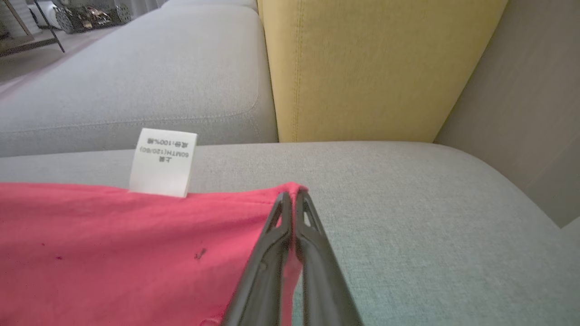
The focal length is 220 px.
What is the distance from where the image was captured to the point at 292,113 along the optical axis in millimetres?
380

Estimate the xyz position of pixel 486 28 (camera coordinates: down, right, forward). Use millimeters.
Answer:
(-206, 264, 285)

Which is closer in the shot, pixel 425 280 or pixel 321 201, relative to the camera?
pixel 425 280

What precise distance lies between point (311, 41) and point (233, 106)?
194mm

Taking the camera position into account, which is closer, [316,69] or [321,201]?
[321,201]

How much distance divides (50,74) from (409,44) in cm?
71.7

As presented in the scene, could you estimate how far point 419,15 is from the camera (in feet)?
0.873

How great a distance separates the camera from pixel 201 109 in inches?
15.95

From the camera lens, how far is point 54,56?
1.644 meters

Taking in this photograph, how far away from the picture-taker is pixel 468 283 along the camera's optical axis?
163 millimetres

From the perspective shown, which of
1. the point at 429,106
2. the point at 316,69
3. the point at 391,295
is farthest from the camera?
the point at 429,106

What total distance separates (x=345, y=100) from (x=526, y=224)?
0.260 metres

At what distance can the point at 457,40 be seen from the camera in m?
0.291

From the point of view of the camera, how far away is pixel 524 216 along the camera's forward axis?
224 mm

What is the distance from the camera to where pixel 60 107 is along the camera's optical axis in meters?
0.385

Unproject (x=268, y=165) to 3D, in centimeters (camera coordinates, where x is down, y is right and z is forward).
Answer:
(-1.8, -2.5, 25.5)

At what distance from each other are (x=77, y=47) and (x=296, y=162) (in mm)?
2628

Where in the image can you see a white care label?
(163,162)
